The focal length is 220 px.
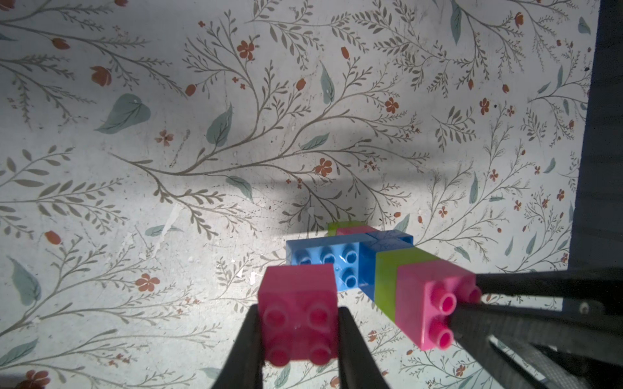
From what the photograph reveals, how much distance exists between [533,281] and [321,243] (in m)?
0.113

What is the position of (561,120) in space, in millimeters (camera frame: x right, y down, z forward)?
(347, -97, 302)

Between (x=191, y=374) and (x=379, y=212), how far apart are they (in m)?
0.213

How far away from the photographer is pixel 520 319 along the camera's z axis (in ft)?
0.287

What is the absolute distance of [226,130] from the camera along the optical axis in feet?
0.560

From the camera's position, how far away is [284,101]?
18.3 cm

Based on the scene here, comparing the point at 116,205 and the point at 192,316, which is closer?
the point at 116,205

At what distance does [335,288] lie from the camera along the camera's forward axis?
3.37 inches

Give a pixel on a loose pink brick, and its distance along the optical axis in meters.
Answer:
(298, 303), 0.083 meters

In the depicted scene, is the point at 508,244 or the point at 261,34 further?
the point at 508,244

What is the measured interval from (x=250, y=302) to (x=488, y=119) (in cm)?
32.2

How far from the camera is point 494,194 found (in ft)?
0.904

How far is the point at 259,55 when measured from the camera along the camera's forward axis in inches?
6.80

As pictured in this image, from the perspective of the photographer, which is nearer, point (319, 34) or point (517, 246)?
point (319, 34)

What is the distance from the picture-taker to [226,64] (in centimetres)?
16.6

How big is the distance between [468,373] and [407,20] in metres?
0.411

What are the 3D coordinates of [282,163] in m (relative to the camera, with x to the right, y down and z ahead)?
(-0.025, -0.025, 0.187)

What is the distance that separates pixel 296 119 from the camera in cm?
18.7
